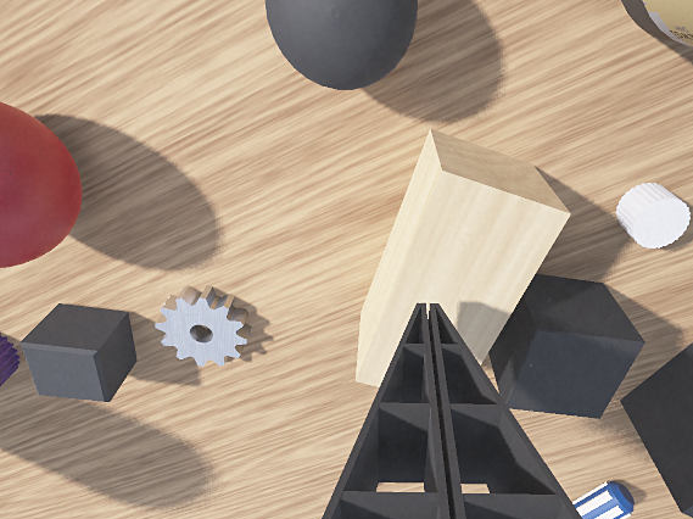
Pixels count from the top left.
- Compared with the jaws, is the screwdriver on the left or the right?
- right
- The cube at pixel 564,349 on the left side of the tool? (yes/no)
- no
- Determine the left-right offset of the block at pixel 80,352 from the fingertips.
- left by 12.9 cm
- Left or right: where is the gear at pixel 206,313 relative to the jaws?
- left
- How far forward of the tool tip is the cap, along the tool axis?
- 4.2 cm
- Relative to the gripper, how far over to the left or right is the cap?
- right by 8.0 cm
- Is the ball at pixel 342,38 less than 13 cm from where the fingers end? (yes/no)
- yes
